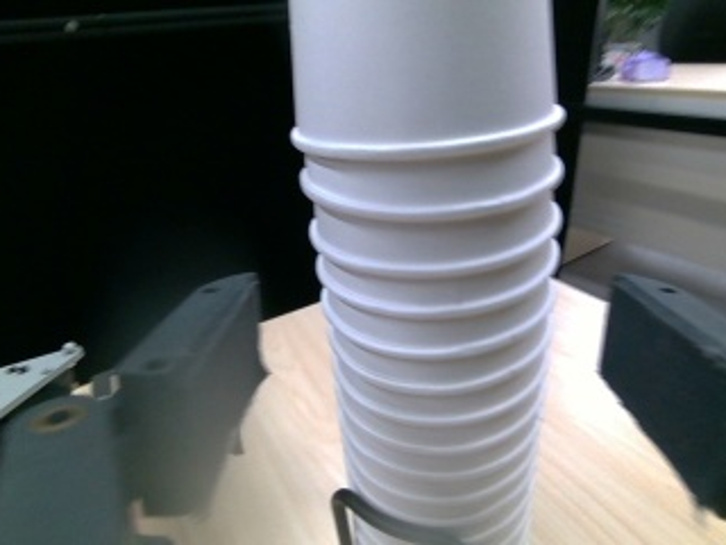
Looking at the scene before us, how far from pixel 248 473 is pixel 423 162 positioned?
0.349 metres

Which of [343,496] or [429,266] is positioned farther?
[343,496]

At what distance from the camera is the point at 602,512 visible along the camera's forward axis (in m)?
0.329

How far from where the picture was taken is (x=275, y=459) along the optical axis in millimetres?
411

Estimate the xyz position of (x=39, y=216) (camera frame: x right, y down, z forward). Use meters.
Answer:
(-0.728, -0.126, 1.144)

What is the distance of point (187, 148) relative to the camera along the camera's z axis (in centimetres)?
123.7

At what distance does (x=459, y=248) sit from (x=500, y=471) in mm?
97

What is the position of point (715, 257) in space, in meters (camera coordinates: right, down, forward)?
(1.002, -0.042, 1.343)

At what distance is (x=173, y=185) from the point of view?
1256 millimetres

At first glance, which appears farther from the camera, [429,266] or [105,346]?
[105,346]

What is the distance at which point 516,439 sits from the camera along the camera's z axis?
18.1 centimetres

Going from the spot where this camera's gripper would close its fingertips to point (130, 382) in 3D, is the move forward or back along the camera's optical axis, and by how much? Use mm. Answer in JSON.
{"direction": "back", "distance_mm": 42}

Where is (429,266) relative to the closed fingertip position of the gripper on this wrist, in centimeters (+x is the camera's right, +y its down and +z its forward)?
(0.5, -0.8, 3.1)

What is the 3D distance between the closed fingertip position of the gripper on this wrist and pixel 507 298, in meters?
0.048

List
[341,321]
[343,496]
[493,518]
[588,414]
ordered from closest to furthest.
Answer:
[341,321], [493,518], [343,496], [588,414]

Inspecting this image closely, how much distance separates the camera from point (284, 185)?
1401 millimetres

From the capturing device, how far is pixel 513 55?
0.128 meters

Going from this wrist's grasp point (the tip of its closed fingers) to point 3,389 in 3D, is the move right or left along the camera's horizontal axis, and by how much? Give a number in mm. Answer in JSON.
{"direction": "left", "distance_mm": 207}

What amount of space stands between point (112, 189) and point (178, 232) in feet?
0.613

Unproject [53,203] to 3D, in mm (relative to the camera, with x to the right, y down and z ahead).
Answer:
(-700, -157, 1146)

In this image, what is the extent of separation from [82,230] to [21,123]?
25.8 cm

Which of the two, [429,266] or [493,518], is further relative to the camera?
[493,518]

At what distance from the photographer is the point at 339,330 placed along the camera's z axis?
0.576 feet

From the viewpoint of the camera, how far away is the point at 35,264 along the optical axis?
117.7 centimetres

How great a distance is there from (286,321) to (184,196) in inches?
31.60

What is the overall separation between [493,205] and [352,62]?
54mm

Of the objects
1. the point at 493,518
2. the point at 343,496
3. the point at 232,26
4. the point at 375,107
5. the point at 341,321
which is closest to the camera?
the point at 375,107
